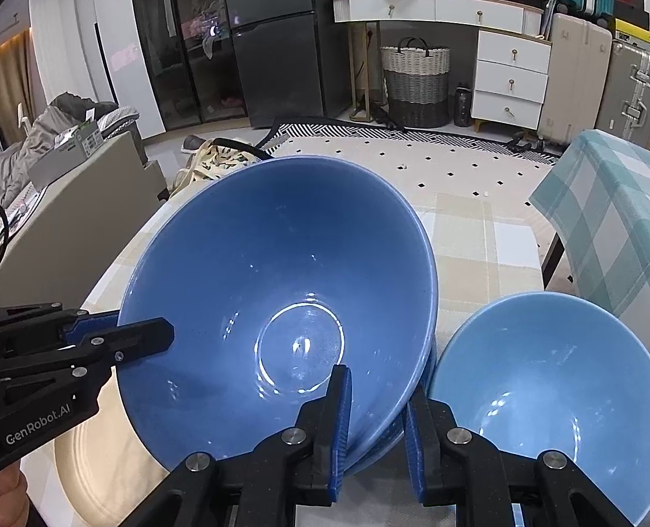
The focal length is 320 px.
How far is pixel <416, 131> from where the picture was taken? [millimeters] 1437 millimeters.
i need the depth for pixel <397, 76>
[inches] 52.8 inches.
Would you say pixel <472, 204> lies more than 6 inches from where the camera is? Yes.
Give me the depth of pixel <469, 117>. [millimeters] 1401 millimeters.
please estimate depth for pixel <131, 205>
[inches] 23.4 inches.
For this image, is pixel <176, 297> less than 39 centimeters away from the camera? Yes.
